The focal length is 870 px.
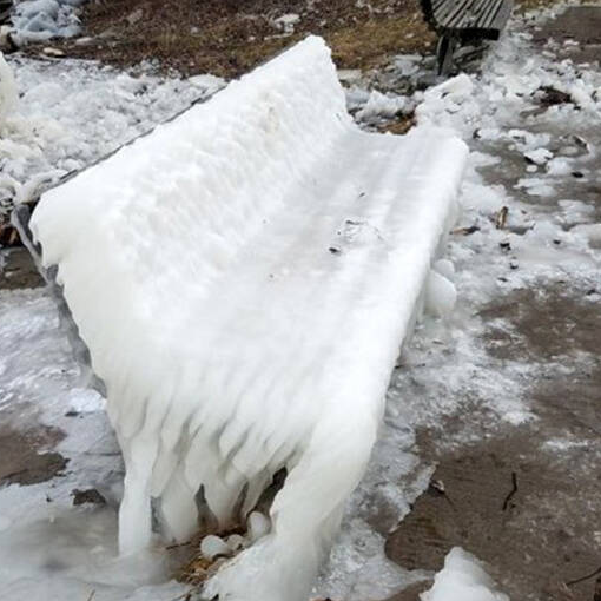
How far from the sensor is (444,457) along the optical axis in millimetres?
3026

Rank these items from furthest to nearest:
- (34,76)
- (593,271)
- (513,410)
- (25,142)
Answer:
(34,76), (25,142), (593,271), (513,410)

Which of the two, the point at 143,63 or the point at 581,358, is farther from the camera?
the point at 143,63

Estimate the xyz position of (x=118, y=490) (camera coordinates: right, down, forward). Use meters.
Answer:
(-0.63, 0.66, 3.03)

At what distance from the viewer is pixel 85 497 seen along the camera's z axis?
3005mm

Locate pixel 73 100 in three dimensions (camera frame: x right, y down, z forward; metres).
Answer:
(-1.99, -1.75, 7.52)

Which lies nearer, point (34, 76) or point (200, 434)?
point (200, 434)

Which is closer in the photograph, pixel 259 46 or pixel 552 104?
pixel 552 104

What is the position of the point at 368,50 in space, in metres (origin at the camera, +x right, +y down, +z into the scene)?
(0.69, -2.53, 8.66)

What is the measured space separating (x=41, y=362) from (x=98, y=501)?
113cm

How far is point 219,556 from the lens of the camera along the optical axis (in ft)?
8.32

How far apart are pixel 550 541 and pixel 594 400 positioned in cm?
83

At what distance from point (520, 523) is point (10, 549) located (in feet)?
5.23

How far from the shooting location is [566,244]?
4551 millimetres

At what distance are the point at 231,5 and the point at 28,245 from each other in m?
9.09

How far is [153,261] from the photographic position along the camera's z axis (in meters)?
2.60

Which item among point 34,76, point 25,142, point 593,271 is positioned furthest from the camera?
point 34,76

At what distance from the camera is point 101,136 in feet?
22.3

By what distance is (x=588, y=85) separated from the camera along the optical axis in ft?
22.4

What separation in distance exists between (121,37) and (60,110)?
3411mm

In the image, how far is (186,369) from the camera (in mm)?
2414

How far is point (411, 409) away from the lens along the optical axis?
10.8ft

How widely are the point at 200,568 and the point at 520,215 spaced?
3112 millimetres
